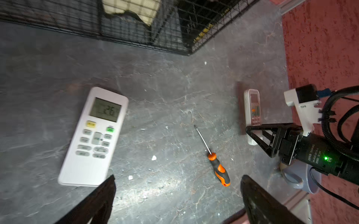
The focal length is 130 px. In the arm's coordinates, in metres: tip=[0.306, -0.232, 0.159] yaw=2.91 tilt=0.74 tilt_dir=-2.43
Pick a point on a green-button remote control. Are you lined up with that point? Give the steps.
Green-button remote control: pixel (94, 139)
Spot straight below the gripper: (137, 151)
Offset right in the image: about -0.063 m
Offset up in the image: about 0.023 m
Image right, in the arm's axes = (cos(yaw), sin(yaw)) = (cos(2.91), sin(2.91)) = (-0.973, 0.230)
Image up, in the arm's axes = (-sin(yaw), cos(yaw)) = (-0.230, -0.973)
Move = offset right * image right + offset up * image up = -0.063 * (-0.973, 0.230) + 0.023 * (-0.230, -0.973) = (0.056, -0.037) m
Target = tip + move = (0.306, -0.232) + (0.056, -0.037) = (0.362, -0.269) m
Length of the move = sqrt(0.056^2 + (-0.037)^2) = 0.067 m
Lined up (within 0.02 m)? 0.067 >= 0.02, so no
